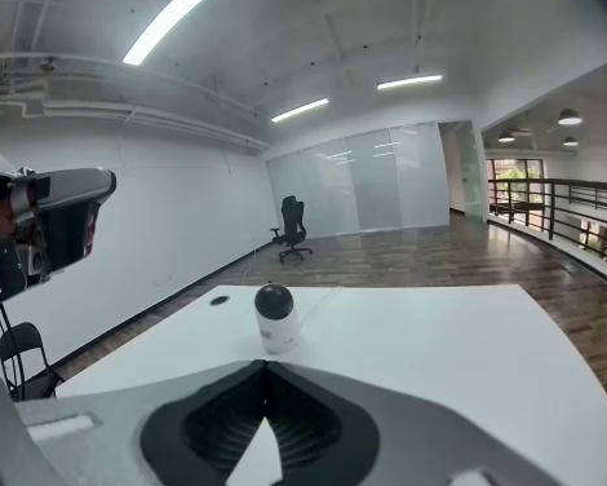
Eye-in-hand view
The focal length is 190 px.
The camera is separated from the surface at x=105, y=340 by 1.35 m.
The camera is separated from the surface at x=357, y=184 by 4.29 m.
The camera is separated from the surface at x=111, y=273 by 1.62 m.
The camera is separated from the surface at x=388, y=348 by 0.26 m.
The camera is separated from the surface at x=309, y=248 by 3.55 m.
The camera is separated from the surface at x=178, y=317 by 0.44 m.
